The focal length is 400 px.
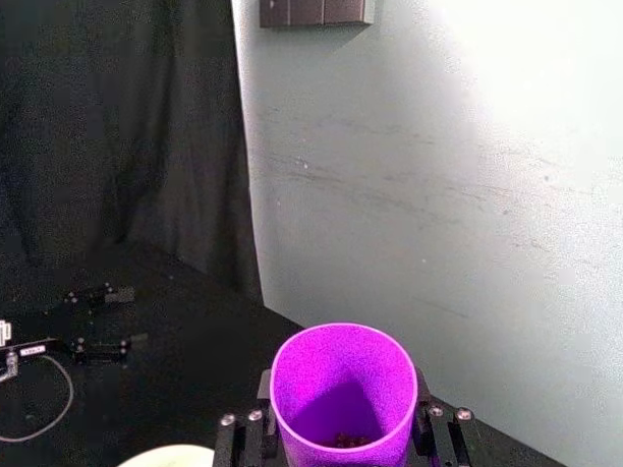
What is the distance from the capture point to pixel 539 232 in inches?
25.59

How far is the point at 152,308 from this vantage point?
0.68m

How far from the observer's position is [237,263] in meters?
1.01

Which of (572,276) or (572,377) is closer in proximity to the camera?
(572,276)

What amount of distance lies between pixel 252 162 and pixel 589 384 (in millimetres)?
848

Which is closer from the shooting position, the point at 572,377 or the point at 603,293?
the point at 603,293

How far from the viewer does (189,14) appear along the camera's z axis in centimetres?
84.2

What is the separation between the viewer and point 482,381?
794mm

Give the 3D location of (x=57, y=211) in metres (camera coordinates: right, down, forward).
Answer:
(-0.522, -0.046, 0.821)

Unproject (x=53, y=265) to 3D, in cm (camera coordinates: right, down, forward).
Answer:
(-53.4, 6.5, 82.5)

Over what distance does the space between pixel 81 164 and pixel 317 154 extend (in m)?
0.49

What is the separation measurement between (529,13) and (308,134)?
467 millimetres

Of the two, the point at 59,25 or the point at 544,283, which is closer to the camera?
the point at 544,283

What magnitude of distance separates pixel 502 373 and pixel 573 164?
1.348 feet

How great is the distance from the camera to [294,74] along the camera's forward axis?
88.1 cm

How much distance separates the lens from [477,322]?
0.76m

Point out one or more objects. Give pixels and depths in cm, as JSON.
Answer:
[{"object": "cup", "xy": [343, 395], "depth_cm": 16.7}]

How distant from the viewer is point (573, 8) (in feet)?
1.78
